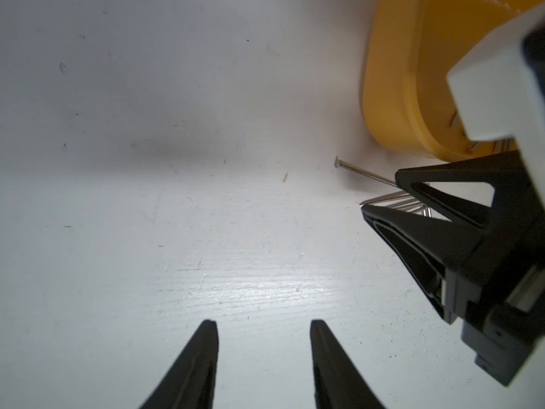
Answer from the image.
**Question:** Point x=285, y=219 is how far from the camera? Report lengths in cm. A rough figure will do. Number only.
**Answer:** 20

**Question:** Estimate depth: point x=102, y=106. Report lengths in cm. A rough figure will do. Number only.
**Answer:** 15

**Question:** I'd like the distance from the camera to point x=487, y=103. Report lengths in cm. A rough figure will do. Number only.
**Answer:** 7

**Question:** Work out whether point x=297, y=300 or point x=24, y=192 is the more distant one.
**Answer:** point x=297, y=300

